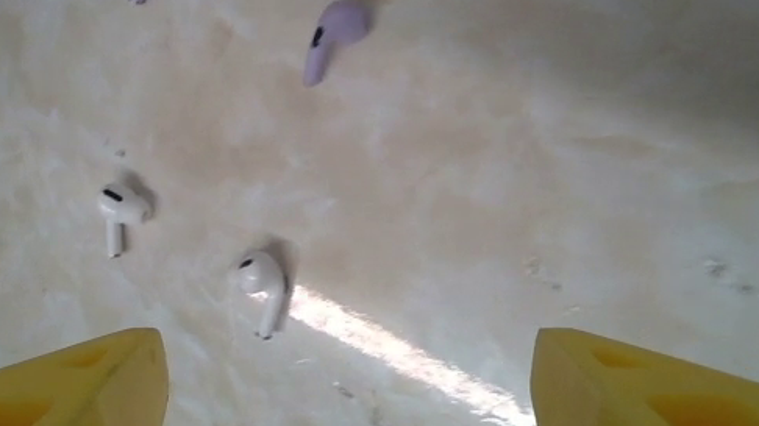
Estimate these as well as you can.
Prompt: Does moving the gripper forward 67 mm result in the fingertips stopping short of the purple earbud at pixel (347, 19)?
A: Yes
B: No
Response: A

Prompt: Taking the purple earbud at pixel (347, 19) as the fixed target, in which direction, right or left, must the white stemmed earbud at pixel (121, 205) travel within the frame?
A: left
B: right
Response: B

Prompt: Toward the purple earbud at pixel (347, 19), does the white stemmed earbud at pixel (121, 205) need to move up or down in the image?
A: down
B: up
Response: B

